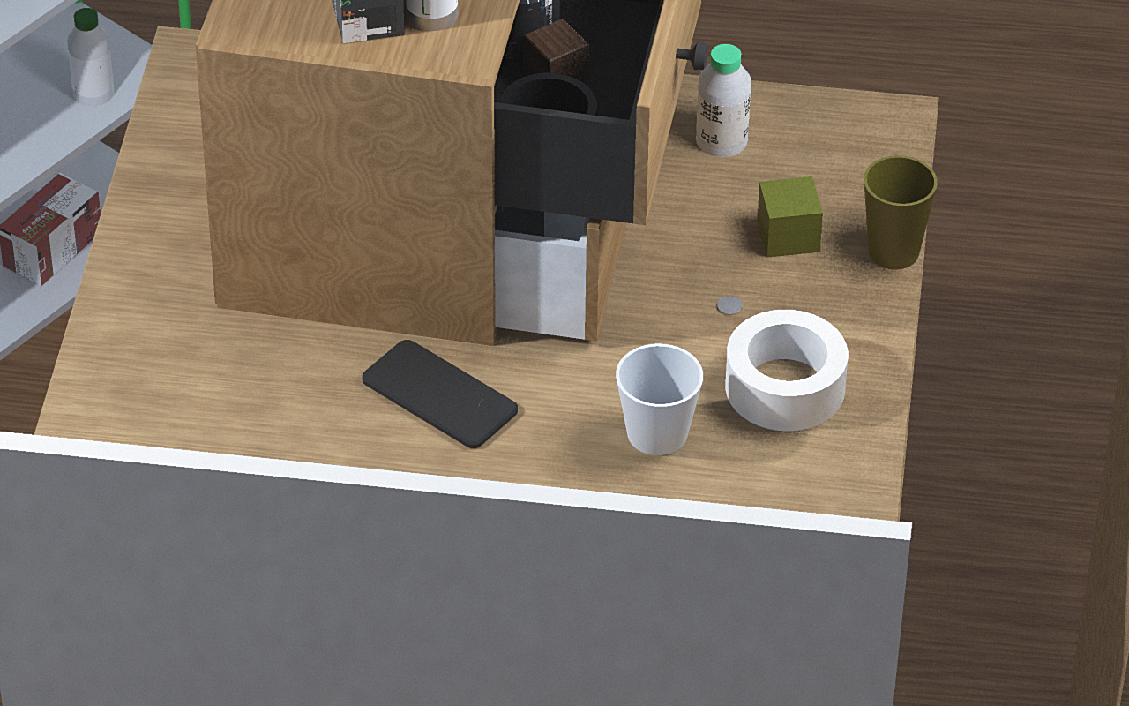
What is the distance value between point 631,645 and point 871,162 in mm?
672

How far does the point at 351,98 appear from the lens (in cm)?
366.7

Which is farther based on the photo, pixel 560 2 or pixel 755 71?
pixel 755 71

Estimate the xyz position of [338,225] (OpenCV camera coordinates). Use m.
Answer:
(-0.214, -0.120, 3.786)

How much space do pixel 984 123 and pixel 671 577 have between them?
2047 millimetres

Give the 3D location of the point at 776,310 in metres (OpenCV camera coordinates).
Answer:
(0.203, -0.041, 3.833)

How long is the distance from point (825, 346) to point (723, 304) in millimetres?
141

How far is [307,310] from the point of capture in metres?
3.876

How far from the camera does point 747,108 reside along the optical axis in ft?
13.209

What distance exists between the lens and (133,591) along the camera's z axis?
3659 mm

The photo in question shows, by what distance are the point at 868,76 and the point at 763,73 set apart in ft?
0.476

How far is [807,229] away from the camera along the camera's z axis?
3934mm

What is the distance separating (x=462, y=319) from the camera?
12.615ft

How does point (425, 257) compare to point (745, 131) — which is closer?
point (425, 257)

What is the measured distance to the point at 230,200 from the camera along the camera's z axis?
379.0 cm

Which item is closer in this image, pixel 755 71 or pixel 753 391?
pixel 753 391

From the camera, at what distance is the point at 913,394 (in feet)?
16.778
